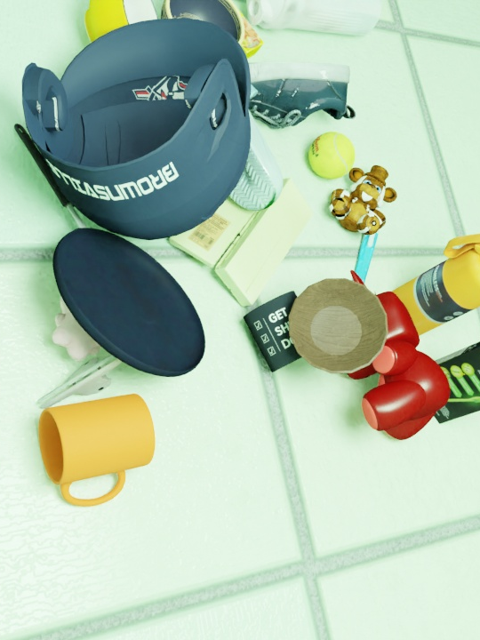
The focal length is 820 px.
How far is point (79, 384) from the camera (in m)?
0.848
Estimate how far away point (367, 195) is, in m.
1.118
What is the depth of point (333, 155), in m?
1.111
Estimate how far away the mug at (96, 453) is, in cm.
84.1
